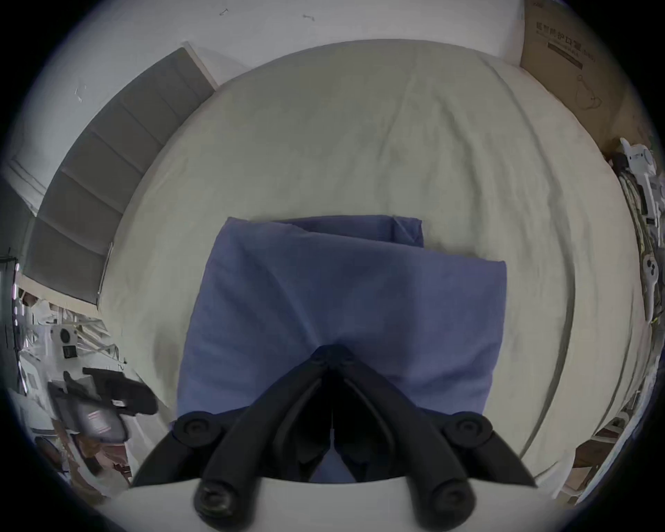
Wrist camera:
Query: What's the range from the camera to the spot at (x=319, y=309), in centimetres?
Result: Approximately 12.6 centimetres.
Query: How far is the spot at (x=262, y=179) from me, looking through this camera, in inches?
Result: It's about 8.0 inches away.
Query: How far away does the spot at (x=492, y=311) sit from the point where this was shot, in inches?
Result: I'd estimate 3.9 inches.
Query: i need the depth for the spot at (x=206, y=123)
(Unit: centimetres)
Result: 35.8 centimetres, roughly.
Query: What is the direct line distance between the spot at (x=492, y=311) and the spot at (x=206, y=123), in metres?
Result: My estimate is 0.649 metres.
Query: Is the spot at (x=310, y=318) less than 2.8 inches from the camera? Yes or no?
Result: No.
